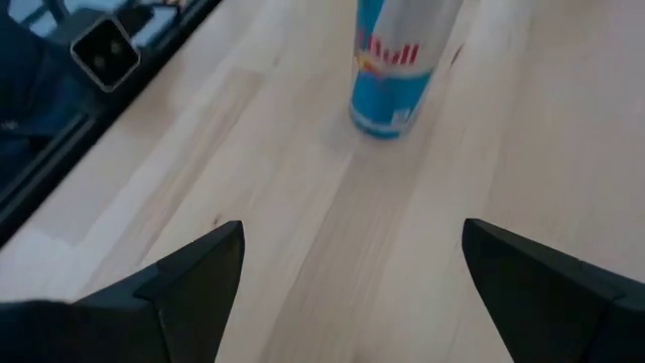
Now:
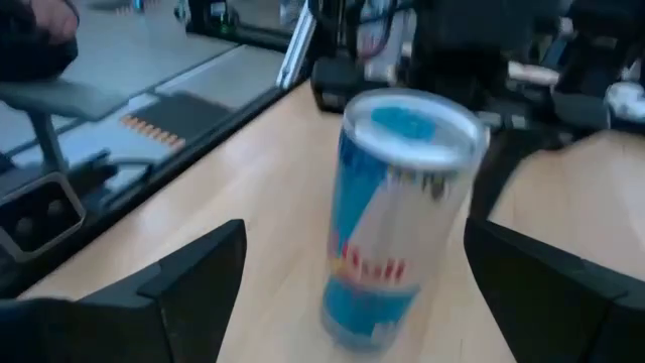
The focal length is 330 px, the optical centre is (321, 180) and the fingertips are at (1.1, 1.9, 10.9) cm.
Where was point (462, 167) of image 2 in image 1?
out of view
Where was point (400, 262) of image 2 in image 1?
[415, 44]
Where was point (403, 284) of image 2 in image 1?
[418, 64]
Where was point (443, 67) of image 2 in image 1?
out of view
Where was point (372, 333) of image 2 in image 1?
[391, 121]
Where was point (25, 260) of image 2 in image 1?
[109, 92]
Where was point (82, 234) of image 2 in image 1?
[142, 72]
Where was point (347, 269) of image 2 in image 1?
[371, 61]
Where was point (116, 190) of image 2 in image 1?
[157, 31]
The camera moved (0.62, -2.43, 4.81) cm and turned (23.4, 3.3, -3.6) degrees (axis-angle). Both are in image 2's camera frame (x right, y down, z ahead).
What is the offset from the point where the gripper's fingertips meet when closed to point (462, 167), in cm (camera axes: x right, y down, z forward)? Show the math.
In image 1: out of view, so can't triangulate
Depth by eye ≈ 10.9 cm
Right of the camera = (x − centre x) × depth ÷ focal length = (462 − 321) × 10.9 ÷ 330 = 4.7 cm
Down from the camera = (y − centre y) × depth ÷ focal length = (167 − 180) × 10.9 ÷ 330 = -0.4 cm
From the fingertips = (right, down, depth) − fingertips = (4.7, -0.4, 10.9) − (1.1, 1.9, 10.9) = (3.6, -2.3, 0.0) cm
If I closed now, would that point be between the fingertips? no
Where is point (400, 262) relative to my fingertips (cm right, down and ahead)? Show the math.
In image 1: (415, 44)
Lens distortion: small
Corrected for the turn = (415, 44) rotated by (-23.4, -3.3, 3.6) degrees = (392, 192)
Shift in y = 192 − 262 = -70 px
Pixels from centre = 192 − 180 = 12 px
Depth = (focal length × move down − pixels from centre × move ahead) ÷ shift = (330 × (-2.43) − 12 × 4.81) ÷ (-70) = (-801.9 − 57.72) ÷ (-70) = -859.62 ÷ (-70) = 12.3 cm
Right of the camera = (x − centre x) × depth ÷ focal length = (400 − 321) × 12.3 ÷ 330 = 2.9 cm
Down from the camera = (y − centre y) × depth ÷ focal length = (262 − 180) × 12.3 ÷ 330 = 3.1 cm
From the fingertips = (right, down, depth) − fingertips = (2.9, 3.1, 12.3) − (1.1, 1.9, 10.9) = (1.8, 1.2, 1.4) cm
If I closed now, would that point be between the fingertips? maybe
